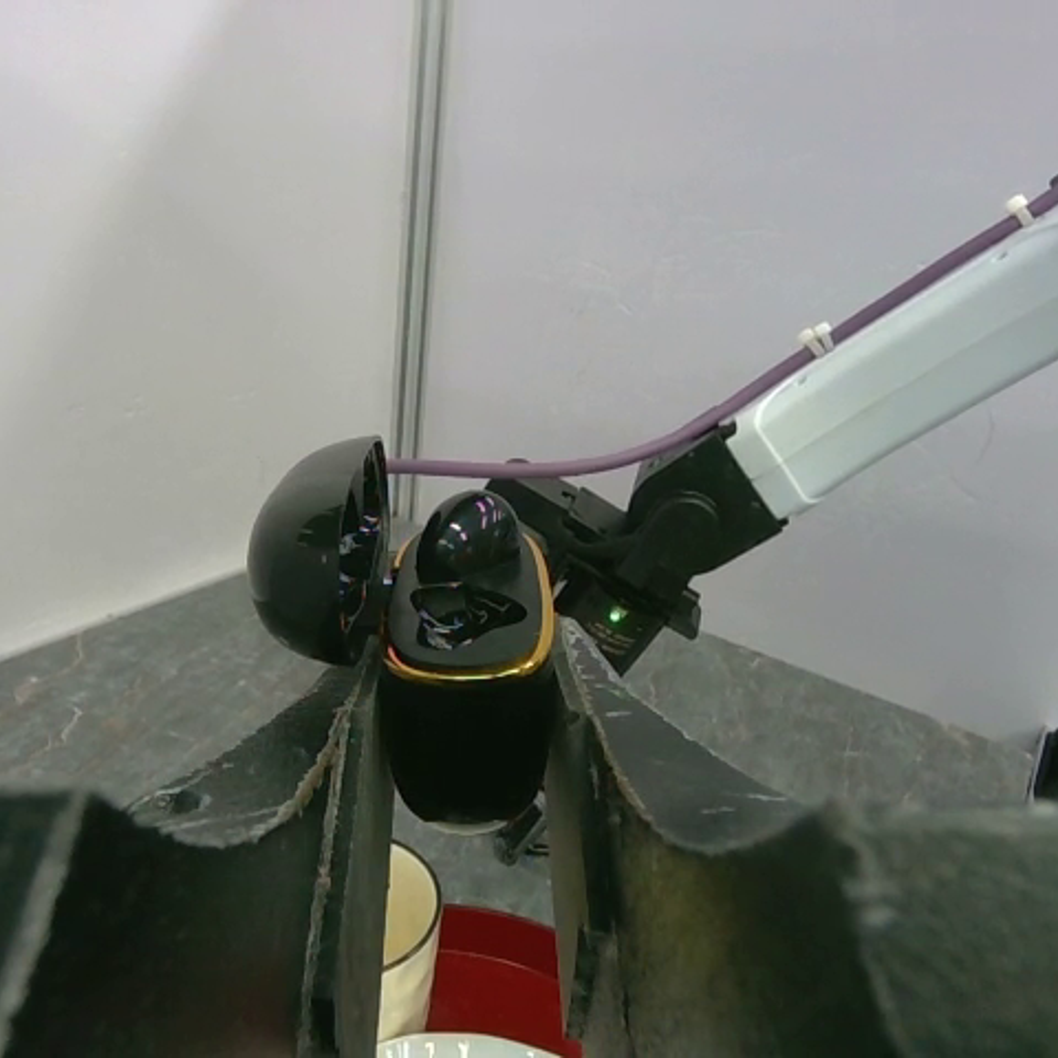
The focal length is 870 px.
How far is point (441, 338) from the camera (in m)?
1.010
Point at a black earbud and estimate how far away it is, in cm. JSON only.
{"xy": [468, 538], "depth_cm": 12.5}
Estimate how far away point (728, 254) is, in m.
0.797
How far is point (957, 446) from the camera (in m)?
0.725
